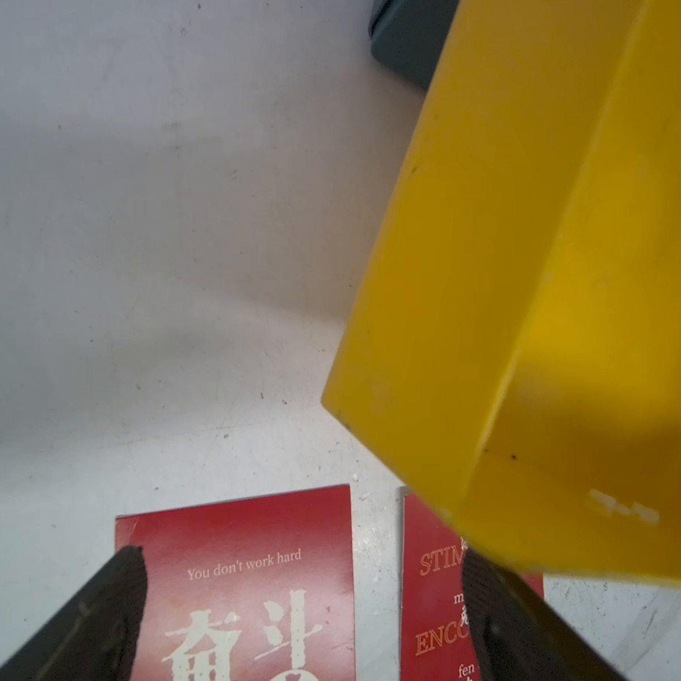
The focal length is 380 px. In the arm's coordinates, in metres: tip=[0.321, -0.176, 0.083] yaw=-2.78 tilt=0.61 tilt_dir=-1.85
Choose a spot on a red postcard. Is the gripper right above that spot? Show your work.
Red postcard: at (248, 611)
Going straight down, the gripper lands at: (231, 474)
Gap right in the image: about 0.006 m
Gap up in the image: about -0.054 m
Image right, in the arm's axes = (cos(yaw), sin(yaw)) = (cos(-2.78), sin(-2.78)) = (-0.935, -0.354)
Image up, in the arm's axes = (-sin(yaw), cos(yaw)) = (0.354, -0.935)
Move = gap right * image right + gap up * image up = 0.006 * (-0.935, -0.354) + (-0.054) * (0.354, -0.935) = (-0.025, 0.048) m
New position = tip + move = (0.321, -0.176) + (-0.025, 0.048) = (0.296, -0.128) m
Length of the move = sqrt((-0.025)^2 + 0.048^2) = 0.054 m
Lined up (within 0.02 m)? 0.054 >= 0.02, so no
